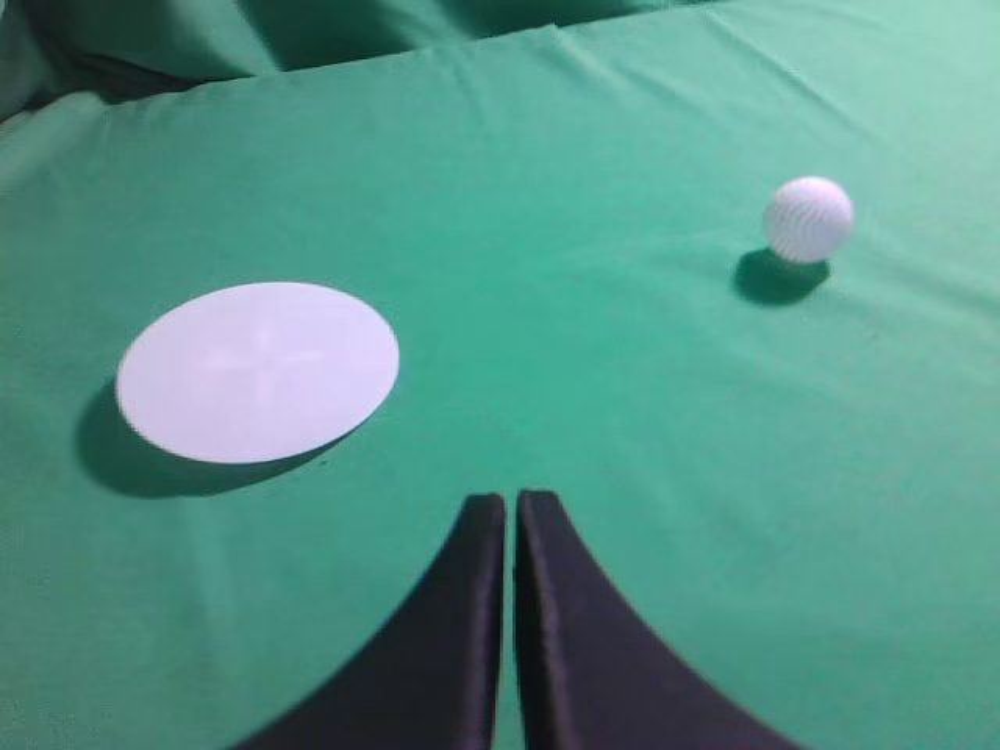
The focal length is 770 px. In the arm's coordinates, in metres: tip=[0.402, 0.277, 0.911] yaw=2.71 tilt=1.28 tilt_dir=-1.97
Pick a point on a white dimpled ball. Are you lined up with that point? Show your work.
White dimpled ball: pixel (810, 211)
Where the gripper would land if it went straight down: below the image
Error right in the image ≈ 0.130 m
Error up in the image ≈ 0.243 m
Image right, in the arm's axes = (cos(yaw), sin(yaw)) = (cos(2.71), sin(2.71)) = (-0.908, 0.418)
Image up, in the arm's axes = (-sin(yaw), cos(yaw)) = (-0.418, -0.908)
Move = error right * image right + error up * image up = 0.130 * (-0.908, 0.418) + 0.243 * (-0.418, -0.908) = (-0.220, -0.166) m
Goal = tip + move = (0.402, 0.277) + (-0.220, -0.166) = (0.182, 0.111) m
Length of the move = sqrt((-0.220)^2 + (-0.166)^2) = 0.276 m
Lined up (within 0.02 m)? 0.276 >= 0.02, so no
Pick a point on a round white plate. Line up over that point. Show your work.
Round white plate: pixel (252, 374)
Where the gripper would land if it went straight down: below the image
Error right in the image ≈ -0.122 m
Error up in the image ≈ 0.184 m
Image right, in the arm's axes = (cos(yaw), sin(yaw)) = (cos(2.71), sin(2.71)) = (-0.908, 0.418)
Image up, in the arm's axes = (-sin(yaw), cos(yaw)) = (-0.418, -0.908)
Move = error right * image right + error up * image up = -0.122 * (-0.908, 0.418) + 0.184 * (-0.418, -0.908) = (0.034, -0.218) m
Goal = tip + move = (0.402, 0.277) + (0.034, -0.218) = (0.436, 0.059) m
Length of the move = sqrt(0.034^2 + (-0.218)^2) = 0.221 m
Lined up to begin with (within 0.02 m)? 0.221 >= 0.02, so no
